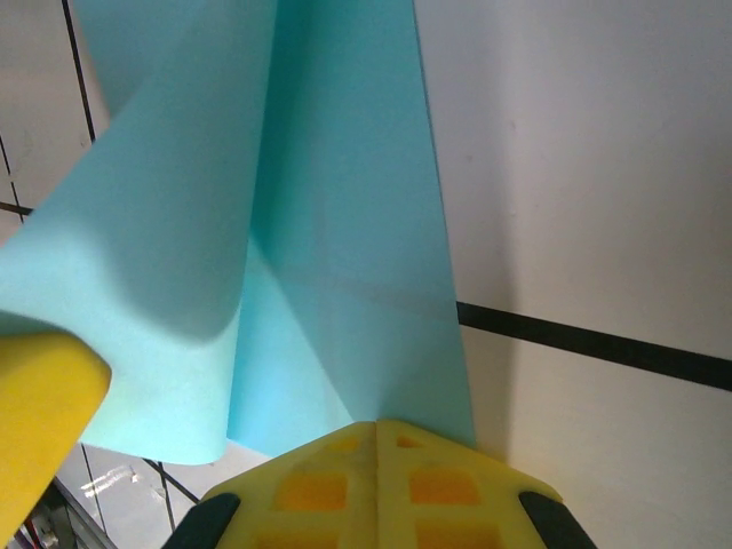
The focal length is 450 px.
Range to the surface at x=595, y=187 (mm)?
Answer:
58 millimeters
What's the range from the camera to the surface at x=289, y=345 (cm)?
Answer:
10.7 centimeters
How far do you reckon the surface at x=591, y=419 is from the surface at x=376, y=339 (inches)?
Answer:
1.6 inches
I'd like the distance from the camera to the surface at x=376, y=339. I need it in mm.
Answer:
89 millimeters
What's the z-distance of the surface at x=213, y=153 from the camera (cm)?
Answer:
7.6 centimeters
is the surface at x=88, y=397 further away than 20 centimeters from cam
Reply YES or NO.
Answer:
NO
